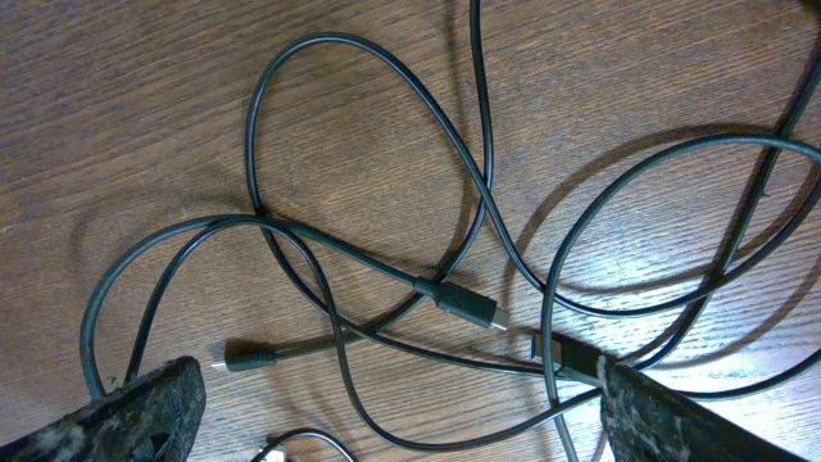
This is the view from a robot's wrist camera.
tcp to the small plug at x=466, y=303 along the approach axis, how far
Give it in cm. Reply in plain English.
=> 7.4 centimetres or so.
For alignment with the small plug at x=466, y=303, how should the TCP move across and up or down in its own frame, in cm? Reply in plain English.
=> It's 2.4 centimetres right and 2.9 centimetres down in the gripper's frame.
